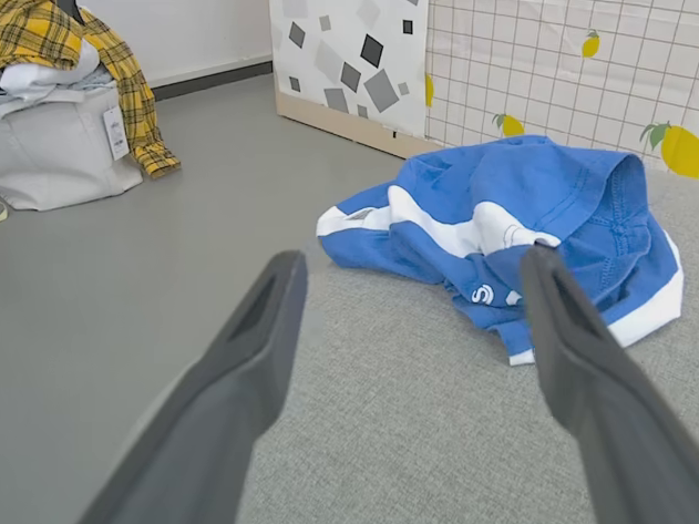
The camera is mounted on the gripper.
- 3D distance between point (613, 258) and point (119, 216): 1.14 meters.
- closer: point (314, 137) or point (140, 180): Point (140, 180).
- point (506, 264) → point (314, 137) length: 1.32 meters.
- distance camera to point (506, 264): 0.29 meters.
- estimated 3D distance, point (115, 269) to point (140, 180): 0.36 meters.
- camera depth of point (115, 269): 1.06 meters.
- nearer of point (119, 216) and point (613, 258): Point (613, 258).
